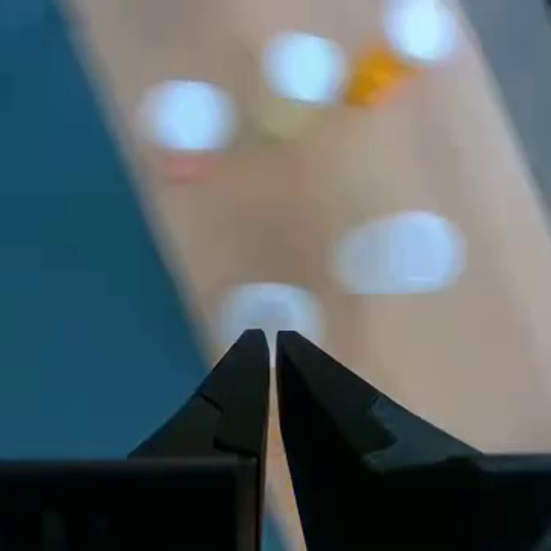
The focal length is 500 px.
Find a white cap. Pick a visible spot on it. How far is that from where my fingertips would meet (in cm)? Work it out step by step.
Where the fingertips would meet: at (284, 362), depth: about 10.9 cm
White cap: at (303, 63), depth: about 19.2 cm
Forward = object depth - fingertip depth = 19.2 - 10.9 = 8.3 cm
Right of the fingertips: about 1.6 cm
Down from the fingertips: about -10.0 cm
Distance = sqrt(forward^2 + right^2 + down^2) = sqrt(8.3^2 + 1.6^2 + (-10.0)^2) = 13.1 cm
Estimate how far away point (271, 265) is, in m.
0.248
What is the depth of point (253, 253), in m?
0.247
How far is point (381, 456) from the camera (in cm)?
5.7
